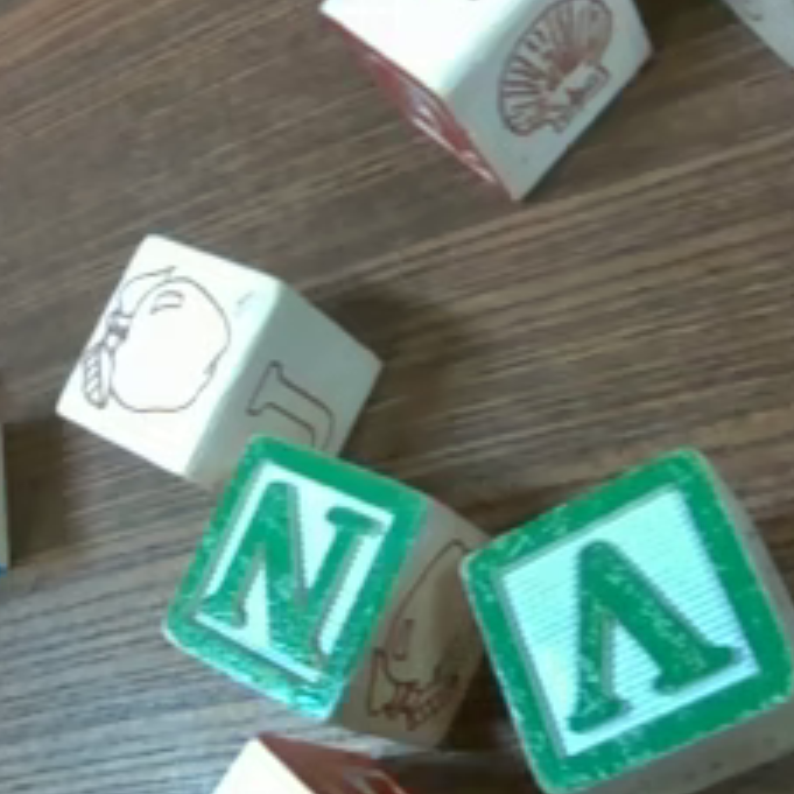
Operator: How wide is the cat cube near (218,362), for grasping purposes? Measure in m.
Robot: 0.040
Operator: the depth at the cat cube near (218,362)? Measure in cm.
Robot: 15.4
